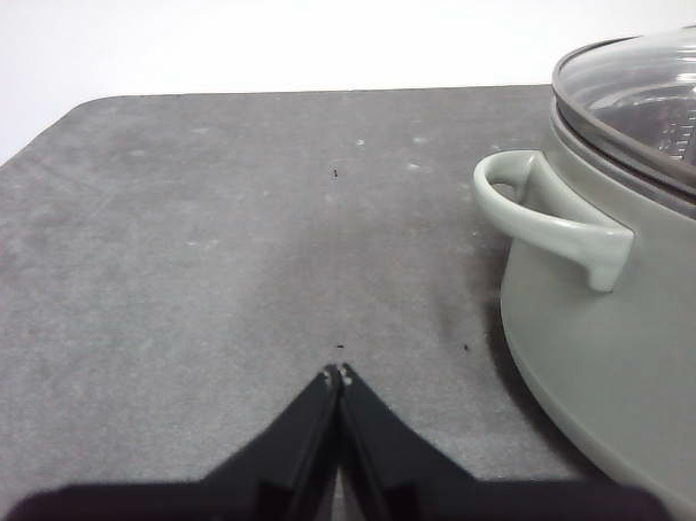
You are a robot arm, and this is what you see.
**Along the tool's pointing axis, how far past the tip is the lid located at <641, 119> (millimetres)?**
177

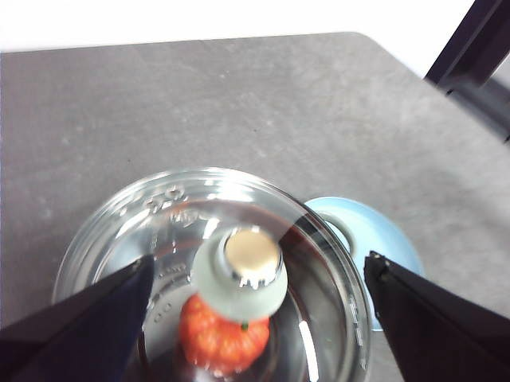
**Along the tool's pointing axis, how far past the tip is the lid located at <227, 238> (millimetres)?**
107

